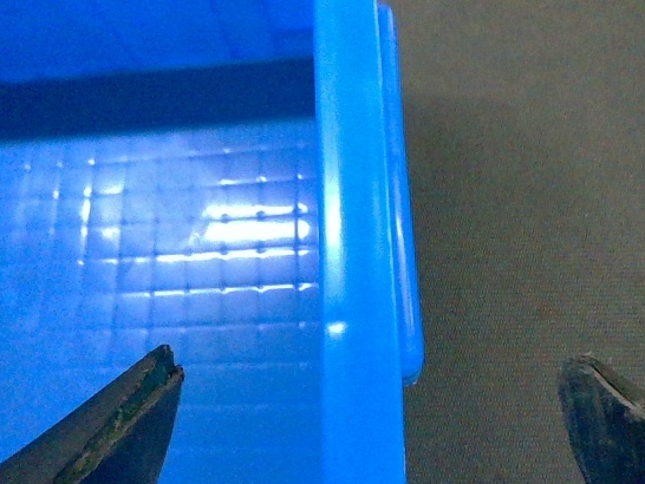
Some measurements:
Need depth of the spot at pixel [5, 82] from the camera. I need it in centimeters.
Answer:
It's 31.9 centimeters away.
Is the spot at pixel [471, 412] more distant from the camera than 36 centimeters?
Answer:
No
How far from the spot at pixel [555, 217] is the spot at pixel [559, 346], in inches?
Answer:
Around 2.8 inches, point to point.
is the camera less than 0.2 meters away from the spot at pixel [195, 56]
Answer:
No
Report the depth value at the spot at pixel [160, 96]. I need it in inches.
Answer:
It's about 12.1 inches away.
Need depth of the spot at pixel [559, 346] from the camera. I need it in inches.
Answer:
Somewhere near 9.1 inches.
